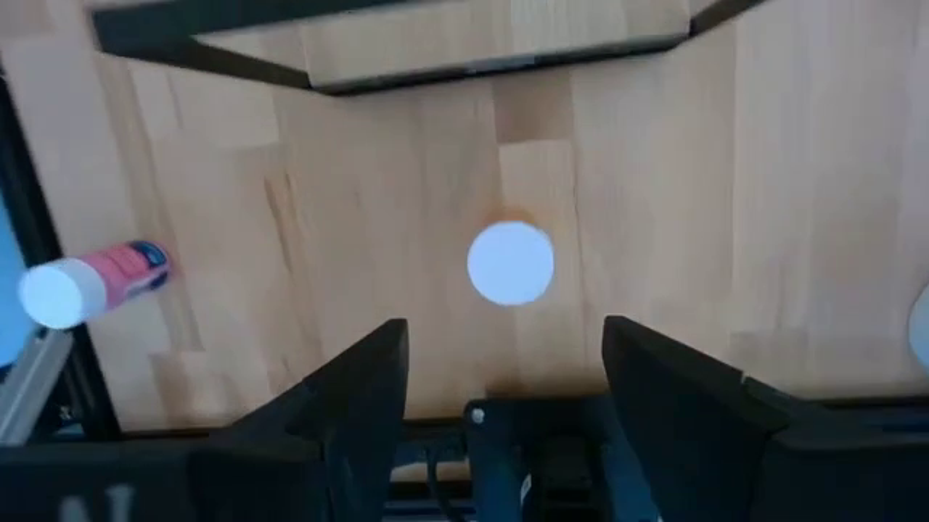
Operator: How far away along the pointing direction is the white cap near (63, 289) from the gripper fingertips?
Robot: 14.6 centimetres.
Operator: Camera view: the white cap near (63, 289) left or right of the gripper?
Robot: Left.
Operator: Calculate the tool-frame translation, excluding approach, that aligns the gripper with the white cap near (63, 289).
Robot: 23.9 centimetres to the left / 5.3 centimetres down.
